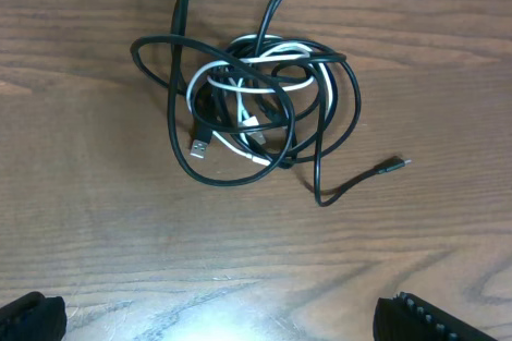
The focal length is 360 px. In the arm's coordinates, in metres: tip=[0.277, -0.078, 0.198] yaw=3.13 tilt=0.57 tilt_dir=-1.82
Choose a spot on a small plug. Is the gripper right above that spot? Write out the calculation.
Small plug: pixel (399, 163)
Going straight down, the gripper lands at: (182, 252)
Error right in the picture ≈ 0.195 m
Error up in the picture ≈ 0.081 m
Picture right, in the arm's axes = (cos(yaw), sin(yaw)) = (cos(3.13), sin(3.13)) = (-1.000, 0.012)
Picture up, in the arm's axes = (-sin(yaw), cos(yaw)) = (-0.012, -1.000)
Move = error right × picture right + error up × picture up = 0.195 × (-1.000, 0.012) + 0.081 × (-0.012, -1.000) = (-0.196, -0.079) m
Target = tip + move = (0.277, -0.078) + (-0.196, -0.079) = (0.081, -0.157) m
Length of the move = √((-0.196)² + (-0.079)²) = 0.211 m
Lined up (within 0.02 m)? 0.211 ≥ 0.02, so no
